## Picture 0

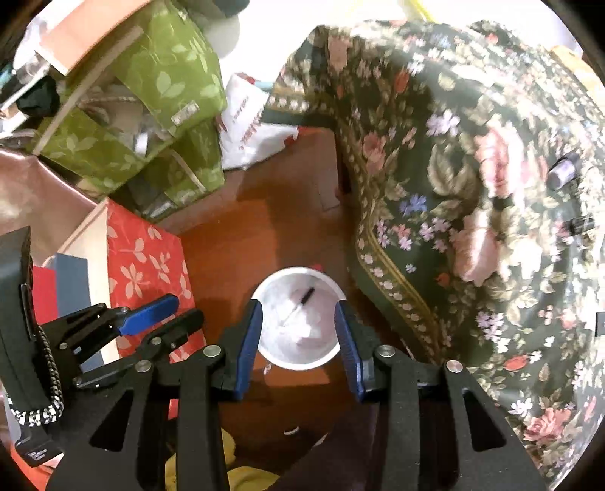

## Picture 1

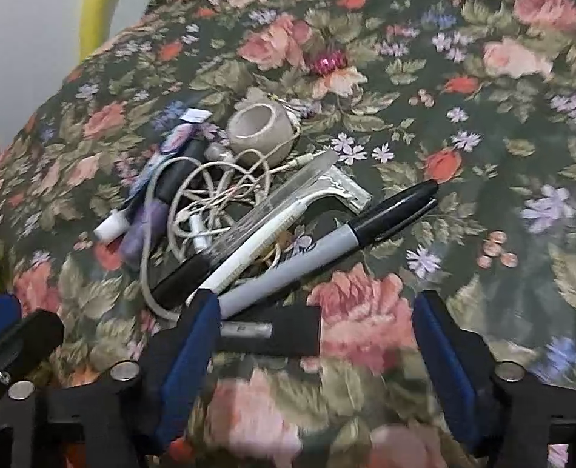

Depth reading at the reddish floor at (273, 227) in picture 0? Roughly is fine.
Around 673 millimeters.
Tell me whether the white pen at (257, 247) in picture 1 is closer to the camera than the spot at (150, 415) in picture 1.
Nope.
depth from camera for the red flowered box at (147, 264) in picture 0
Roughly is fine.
I'd say 499 millimeters.
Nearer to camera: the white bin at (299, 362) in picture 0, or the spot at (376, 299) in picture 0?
The spot at (376, 299) in picture 0 is in front.
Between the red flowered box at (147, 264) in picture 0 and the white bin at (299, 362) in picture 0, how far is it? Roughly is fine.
Roughly 425 millimeters in a straight line.
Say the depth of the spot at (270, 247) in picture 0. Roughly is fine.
The spot at (270, 247) in picture 0 sits about 657 millimeters away.
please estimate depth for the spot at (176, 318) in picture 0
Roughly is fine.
Somewhere near 140 millimeters.
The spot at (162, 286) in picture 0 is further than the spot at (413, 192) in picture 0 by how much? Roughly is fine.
Depth difference is 355 millimeters.
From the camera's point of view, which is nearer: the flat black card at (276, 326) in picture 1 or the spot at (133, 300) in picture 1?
The closer one is the flat black card at (276, 326) in picture 1.
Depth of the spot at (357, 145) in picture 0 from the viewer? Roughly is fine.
The spot at (357, 145) in picture 0 sits about 262 millimeters away.
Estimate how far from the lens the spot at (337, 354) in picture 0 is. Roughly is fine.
534 millimeters.
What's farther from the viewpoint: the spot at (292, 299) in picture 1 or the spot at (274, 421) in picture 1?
the spot at (292, 299) in picture 1
